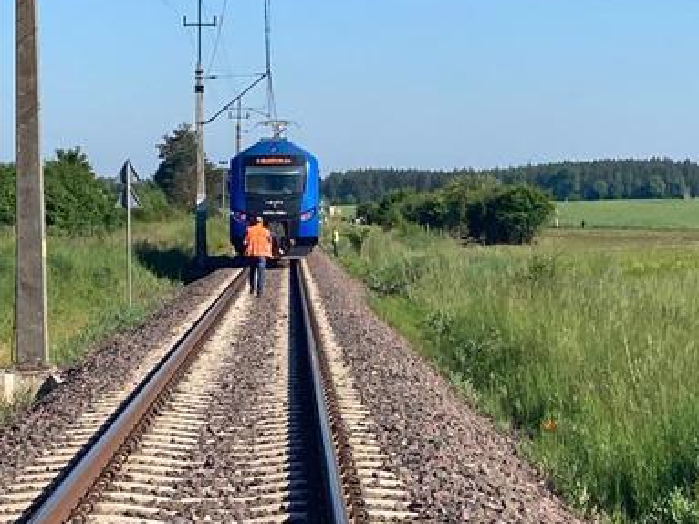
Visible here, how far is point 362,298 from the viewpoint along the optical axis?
27.4 m

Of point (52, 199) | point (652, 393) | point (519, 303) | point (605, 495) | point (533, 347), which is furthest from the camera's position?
point (52, 199)

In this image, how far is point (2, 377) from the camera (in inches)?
541

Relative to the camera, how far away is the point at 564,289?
21248 mm

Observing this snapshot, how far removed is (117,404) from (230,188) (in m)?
24.1

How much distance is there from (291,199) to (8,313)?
16059 mm

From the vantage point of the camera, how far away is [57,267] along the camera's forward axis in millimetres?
25516

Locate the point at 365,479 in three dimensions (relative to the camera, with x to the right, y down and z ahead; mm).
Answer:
(109, 1466, 8400)

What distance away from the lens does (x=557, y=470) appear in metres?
9.74

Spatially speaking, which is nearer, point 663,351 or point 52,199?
point 663,351

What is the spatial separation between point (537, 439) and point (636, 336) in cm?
322

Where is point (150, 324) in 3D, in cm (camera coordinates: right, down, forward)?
(-328, 102, 2023)

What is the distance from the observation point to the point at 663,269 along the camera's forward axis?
121 ft

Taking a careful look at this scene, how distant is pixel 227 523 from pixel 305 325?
1214cm

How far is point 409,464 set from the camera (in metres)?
8.89

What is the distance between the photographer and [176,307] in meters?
23.4

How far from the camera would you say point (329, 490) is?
7.33m

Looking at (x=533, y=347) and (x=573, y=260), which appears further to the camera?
(x=573, y=260)

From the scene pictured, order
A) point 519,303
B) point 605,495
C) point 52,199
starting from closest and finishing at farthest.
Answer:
1. point 605,495
2. point 519,303
3. point 52,199

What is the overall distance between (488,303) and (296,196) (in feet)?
47.9

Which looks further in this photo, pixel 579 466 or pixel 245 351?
pixel 245 351

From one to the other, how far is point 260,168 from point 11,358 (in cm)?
1740

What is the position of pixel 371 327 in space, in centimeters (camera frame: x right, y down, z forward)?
(35, 105, 1974)
